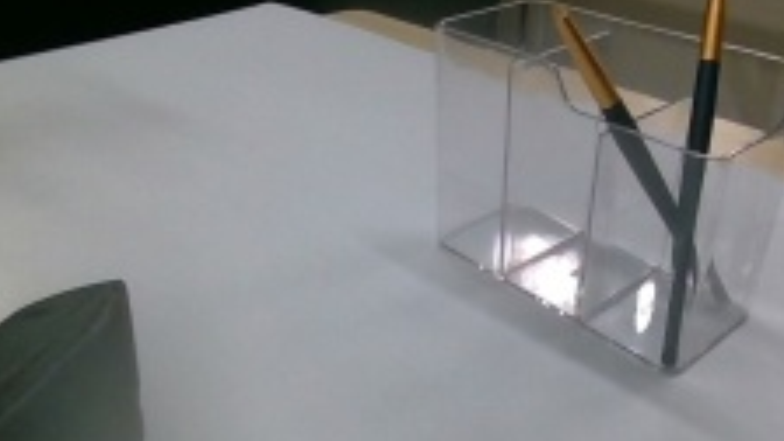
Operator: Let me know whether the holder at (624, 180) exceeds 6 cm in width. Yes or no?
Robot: yes
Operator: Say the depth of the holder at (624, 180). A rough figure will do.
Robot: The holder at (624, 180) has a depth from the camera of 26 cm.
